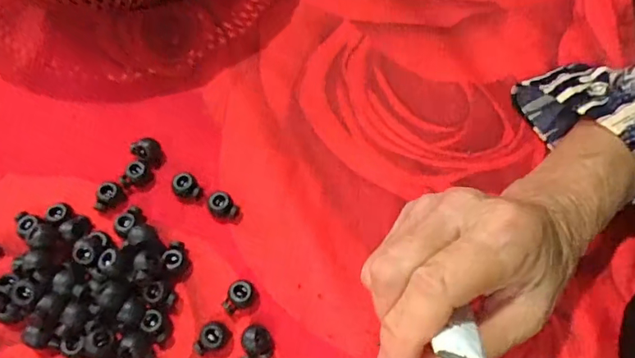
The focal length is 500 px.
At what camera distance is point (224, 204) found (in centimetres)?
29.7

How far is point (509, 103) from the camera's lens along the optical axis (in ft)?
1.140

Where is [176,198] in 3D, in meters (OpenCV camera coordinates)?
(-0.087, 0.012, 0.308)

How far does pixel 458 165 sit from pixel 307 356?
0.498 ft

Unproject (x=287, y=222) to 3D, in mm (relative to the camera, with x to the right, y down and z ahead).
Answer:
(-18, 26, 303)

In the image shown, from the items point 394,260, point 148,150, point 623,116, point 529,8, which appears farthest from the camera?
point 529,8

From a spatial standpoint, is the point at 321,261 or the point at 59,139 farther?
the point at 59,139

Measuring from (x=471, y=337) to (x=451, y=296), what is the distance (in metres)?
0.019

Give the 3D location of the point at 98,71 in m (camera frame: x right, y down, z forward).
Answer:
(-0.155, -0.076, 0.353)

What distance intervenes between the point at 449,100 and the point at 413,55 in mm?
44

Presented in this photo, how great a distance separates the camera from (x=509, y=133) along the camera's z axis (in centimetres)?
33.2

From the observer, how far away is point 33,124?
1.102ft

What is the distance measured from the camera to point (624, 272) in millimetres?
290

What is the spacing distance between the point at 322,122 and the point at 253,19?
0.357ft

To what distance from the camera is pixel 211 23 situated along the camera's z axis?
0.371 metres

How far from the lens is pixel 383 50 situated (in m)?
0.362

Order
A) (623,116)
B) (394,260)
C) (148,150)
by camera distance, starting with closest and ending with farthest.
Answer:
(394,260) → (623,116) → (148,150)

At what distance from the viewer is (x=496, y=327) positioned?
20.3cm

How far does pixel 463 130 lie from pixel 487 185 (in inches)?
1.66

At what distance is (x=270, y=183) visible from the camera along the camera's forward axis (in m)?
0.314

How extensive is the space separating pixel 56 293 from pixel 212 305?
0.080 metres

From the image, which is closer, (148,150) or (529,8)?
(148,150)

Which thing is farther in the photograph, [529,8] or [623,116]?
[529,8]
